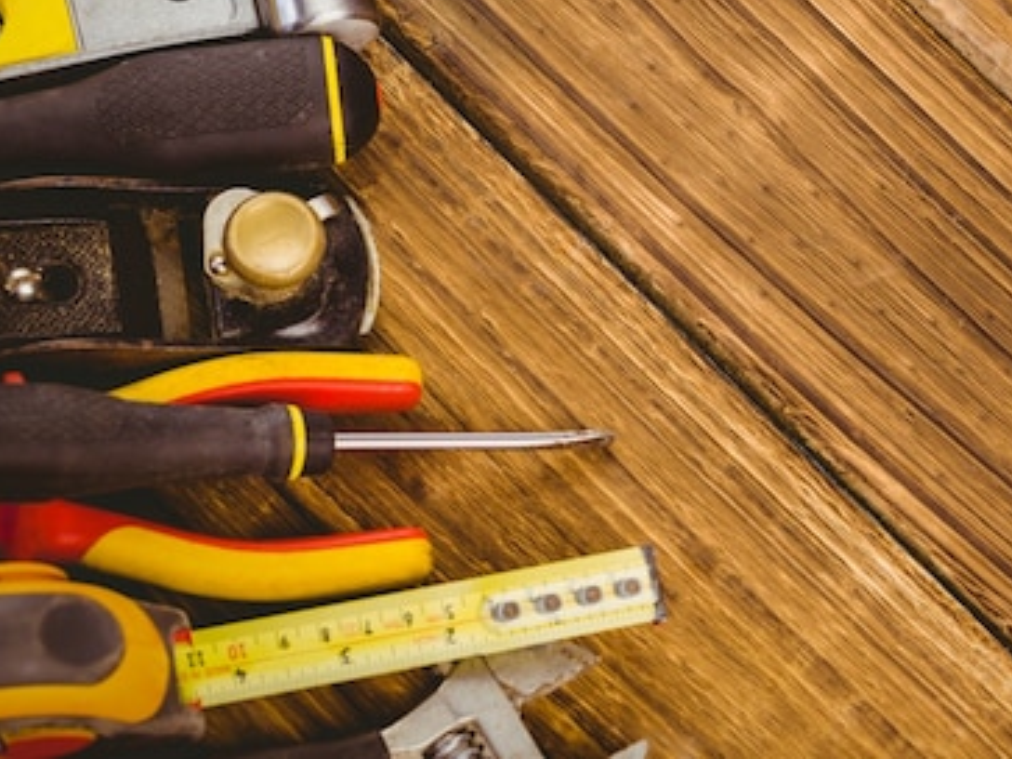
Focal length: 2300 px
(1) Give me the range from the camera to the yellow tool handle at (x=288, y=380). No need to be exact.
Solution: 0.55 metres
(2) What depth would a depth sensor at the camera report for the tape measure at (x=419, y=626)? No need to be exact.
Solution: 0.56 metres
